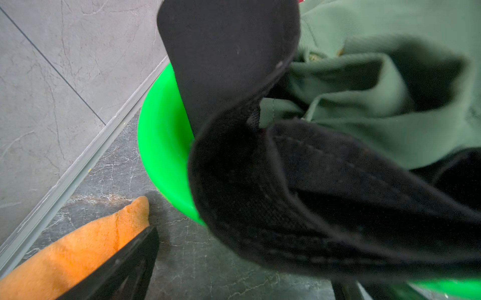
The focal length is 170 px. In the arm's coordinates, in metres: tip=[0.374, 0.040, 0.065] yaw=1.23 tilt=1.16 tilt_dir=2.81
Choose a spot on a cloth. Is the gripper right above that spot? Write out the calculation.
Cloth: pixel (64, 263)
Going straight down, the gripper lands at: (241, 254)
Gap right in the image ≈ -0.106 m
Gap up in the image ≈ -0.010 m
Image right, in the arm's axes = (cos(yaw), sin(yaw)) = (cos(1.23), sin(1.23)) = (0.334, 0.942)
Image up, in the arm's axes = (-sin(yaw), cos(yaw)) = (-0.942, 0.334)
Move = gap right · image right + gap up · image up = -0.106 · (0.334, 0.942) + (-0.010) · (-0.942, 0.334) = (-0.026, -0.103) m
Target = tip + move = (0.374, 0.040) + (-0.026, -0.103) = (0.348, -0.063) m
Length of the move = √((-0.026)² + (-0.103)²) = 0.106 m
Lined up (within 0.02 m)? 0.106 ≥ 0.02, so no
